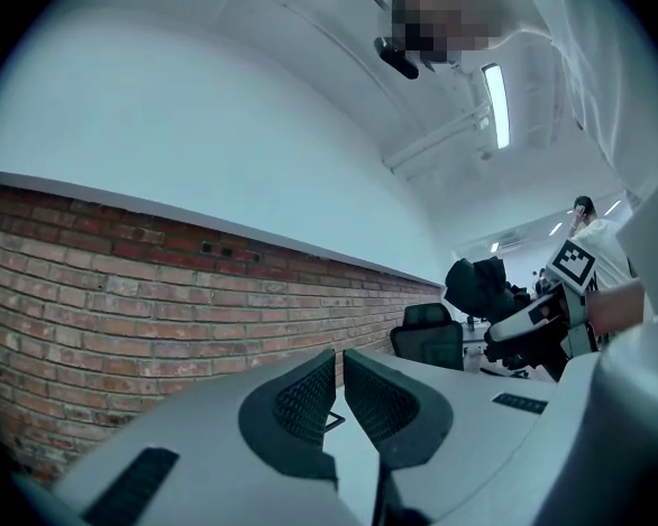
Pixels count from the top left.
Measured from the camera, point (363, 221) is 41 inches away.
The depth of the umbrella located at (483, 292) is 8 inches.
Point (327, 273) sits 36 inches from the camera.
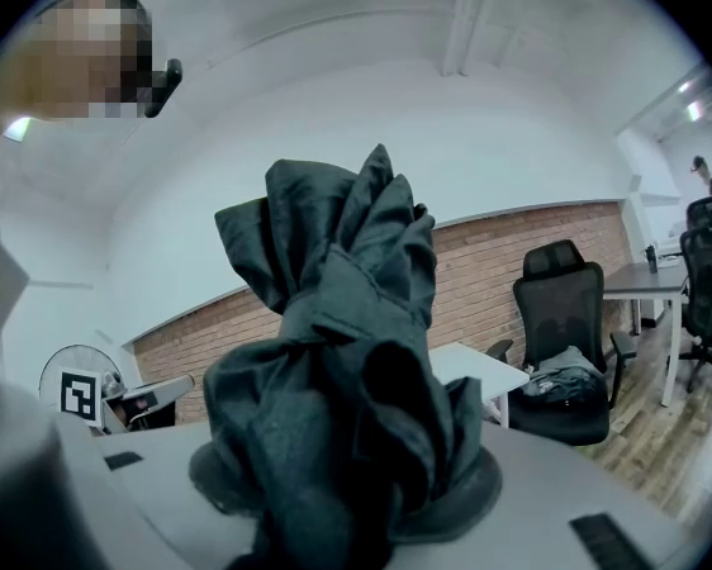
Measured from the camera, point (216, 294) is 41 inches away.
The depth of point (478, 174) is 39 inches.
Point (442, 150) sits 41 inches from the camera.
